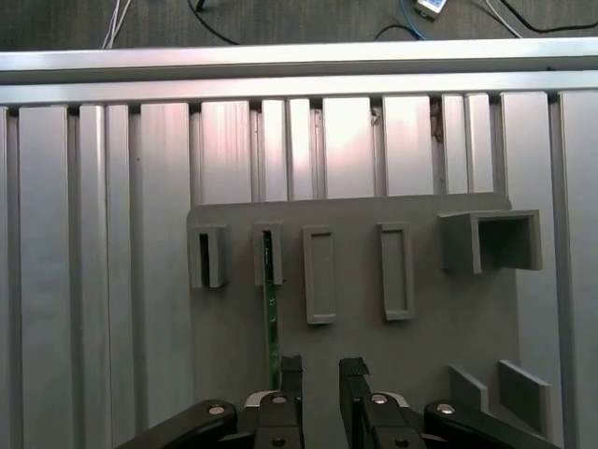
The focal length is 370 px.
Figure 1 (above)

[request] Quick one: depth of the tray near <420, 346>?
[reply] 9.1 inches
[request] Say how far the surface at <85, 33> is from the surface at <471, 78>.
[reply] 48.5 inches
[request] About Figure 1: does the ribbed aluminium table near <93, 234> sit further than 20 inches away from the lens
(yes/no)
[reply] no
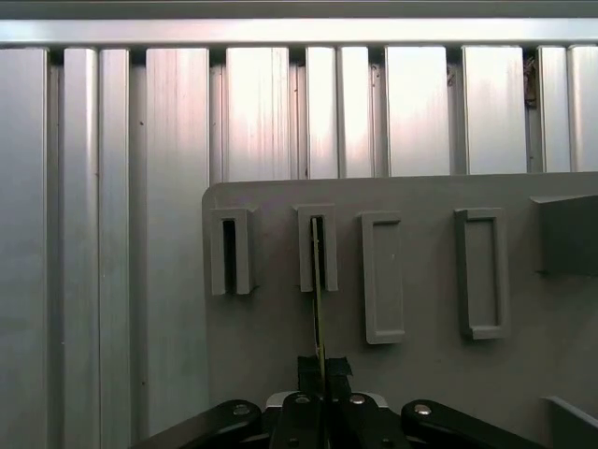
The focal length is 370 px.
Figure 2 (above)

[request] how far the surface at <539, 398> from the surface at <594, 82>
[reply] 6.3 inches
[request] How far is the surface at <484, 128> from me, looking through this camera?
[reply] 7.3 inches
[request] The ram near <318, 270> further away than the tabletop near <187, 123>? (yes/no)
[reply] no
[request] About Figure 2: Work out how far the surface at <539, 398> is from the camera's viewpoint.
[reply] 6.9 inches
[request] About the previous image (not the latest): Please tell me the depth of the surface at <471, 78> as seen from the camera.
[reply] 9.6 inches
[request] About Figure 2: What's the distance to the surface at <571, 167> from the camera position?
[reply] 7.4 inches
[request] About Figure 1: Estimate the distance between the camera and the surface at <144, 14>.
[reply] 43.0 inches
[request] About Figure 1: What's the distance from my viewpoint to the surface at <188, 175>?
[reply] 9.5 inches
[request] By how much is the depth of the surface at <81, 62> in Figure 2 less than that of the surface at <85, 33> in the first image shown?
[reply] 35.9 inches
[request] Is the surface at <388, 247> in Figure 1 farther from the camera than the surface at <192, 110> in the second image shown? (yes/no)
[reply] yes
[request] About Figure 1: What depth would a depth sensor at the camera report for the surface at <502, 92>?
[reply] 9.7 inches
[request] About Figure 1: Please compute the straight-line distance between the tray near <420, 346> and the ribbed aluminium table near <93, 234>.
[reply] 8.7 inches
